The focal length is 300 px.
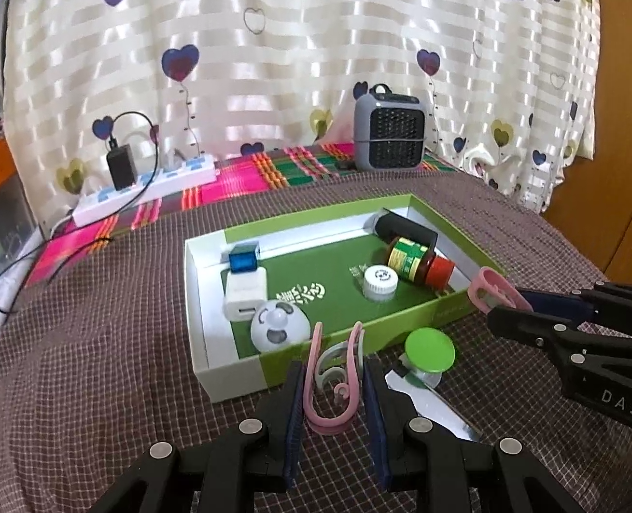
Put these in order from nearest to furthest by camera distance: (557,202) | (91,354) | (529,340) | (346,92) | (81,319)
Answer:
1. (529,340)
2. (91,354)
3. (81,319)
4. (346,92)
5. (557,202)

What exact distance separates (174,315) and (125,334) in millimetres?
46

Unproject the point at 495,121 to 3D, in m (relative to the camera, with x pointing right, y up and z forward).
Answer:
(0.457, 0.370, 0.619)

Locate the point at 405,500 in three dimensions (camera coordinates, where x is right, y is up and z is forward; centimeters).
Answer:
(4.7, -12.8, 11.3)

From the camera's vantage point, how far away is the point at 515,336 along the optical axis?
127mm

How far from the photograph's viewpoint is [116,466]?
11.8 cm

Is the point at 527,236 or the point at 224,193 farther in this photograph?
the point at 224,193

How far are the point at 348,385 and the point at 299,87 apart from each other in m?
0.525

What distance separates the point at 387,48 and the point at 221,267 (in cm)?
52.3

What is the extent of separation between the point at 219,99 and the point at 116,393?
0.465 metres

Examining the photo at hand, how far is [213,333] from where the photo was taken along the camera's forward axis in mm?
205

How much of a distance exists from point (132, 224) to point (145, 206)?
5.6cm

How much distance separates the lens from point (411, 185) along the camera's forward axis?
1.376 ft

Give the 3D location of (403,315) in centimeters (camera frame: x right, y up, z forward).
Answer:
(5.5, -3.6, 17.6)

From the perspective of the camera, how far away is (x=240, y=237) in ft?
0.874

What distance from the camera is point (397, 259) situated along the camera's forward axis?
237 millimetres

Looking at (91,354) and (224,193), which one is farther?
(224,193)

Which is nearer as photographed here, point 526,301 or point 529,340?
point 529,340

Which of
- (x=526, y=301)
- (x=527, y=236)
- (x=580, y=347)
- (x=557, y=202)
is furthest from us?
(x=557, y=202)

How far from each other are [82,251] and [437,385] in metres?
0.433

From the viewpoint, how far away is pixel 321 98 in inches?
20.01

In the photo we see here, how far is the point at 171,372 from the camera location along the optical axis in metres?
0.179

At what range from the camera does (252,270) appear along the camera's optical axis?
0.231m
